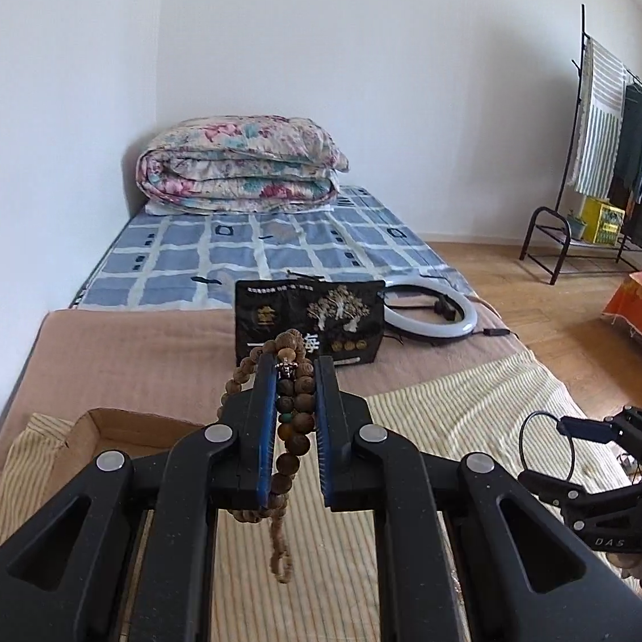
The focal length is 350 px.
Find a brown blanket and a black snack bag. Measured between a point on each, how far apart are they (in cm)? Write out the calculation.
Brown blanket: at (167, 363), depth: about 53.7 cm
Black snack bag: at (337, 317), depth: about 53.9 cm
Gap across the image: about 28.7 cm
Depth gap = 53.9 - 53.7 = 0.2 cm
Total distance = sqrt(gap across the image^2 + depth gap^2) = sqrt(28.7^2 + 0.2^2) = 28.7 cm
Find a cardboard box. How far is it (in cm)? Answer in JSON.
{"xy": [138, 435], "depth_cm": 37.4}
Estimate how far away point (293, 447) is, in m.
0.103
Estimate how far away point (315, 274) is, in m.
0.882
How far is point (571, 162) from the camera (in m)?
1.447
